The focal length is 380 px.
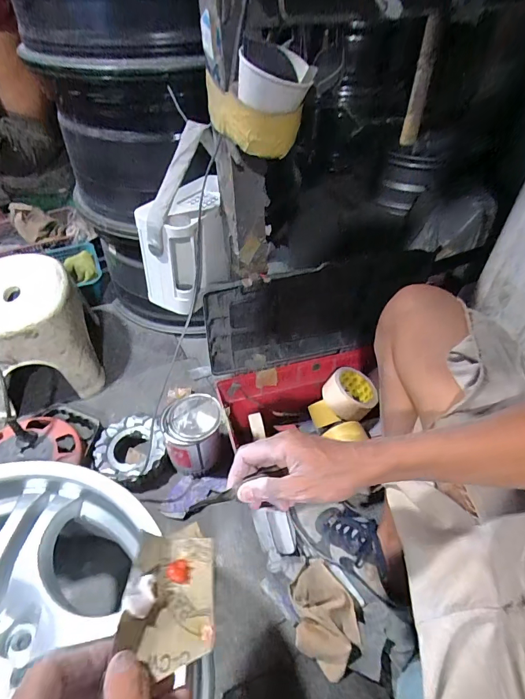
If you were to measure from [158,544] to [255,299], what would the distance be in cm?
42.8

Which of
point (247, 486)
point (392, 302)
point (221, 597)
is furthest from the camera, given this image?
point (221, 597)

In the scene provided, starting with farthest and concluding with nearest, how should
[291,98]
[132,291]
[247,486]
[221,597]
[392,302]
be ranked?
1. [132,291]
2. [221,597]
3. [392,302]
4. [291,98]
5. [247,486]

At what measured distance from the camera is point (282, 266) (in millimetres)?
899

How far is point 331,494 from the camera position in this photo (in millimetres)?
356

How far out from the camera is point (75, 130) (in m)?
0.74

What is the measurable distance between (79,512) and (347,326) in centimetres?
54.7

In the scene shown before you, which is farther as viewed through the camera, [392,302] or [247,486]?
[392,302]

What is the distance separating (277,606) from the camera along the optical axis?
1.968 feet

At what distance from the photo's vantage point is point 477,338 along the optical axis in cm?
45.1

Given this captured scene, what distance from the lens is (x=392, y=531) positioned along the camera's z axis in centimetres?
56.9

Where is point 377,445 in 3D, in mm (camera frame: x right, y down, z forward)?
(112, 94, 375)

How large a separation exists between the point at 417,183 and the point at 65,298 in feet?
3.34

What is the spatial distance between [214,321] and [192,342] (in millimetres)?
357

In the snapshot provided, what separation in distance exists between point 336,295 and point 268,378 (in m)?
0.20

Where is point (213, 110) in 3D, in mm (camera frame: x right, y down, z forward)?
(-58, -280, 450)

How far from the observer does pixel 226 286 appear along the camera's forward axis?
1.987ft

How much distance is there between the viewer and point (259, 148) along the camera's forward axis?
17.58 inches

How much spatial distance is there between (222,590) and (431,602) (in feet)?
1.15

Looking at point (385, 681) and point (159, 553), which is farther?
point (385, 681)

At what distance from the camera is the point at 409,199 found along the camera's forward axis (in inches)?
45.79

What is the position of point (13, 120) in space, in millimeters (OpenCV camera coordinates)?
(-721, -664, 1115)

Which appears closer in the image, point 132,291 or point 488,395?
point 488,395
